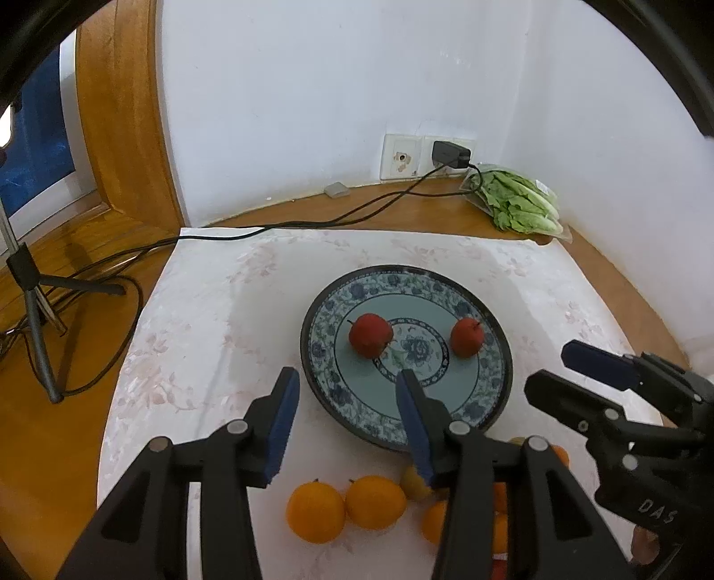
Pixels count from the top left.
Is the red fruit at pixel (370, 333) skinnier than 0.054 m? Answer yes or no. Yes.
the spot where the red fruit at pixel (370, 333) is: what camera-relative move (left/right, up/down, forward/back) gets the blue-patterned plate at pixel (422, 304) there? 0.05 m to the left, 0.02 m down, 0.06 m back.
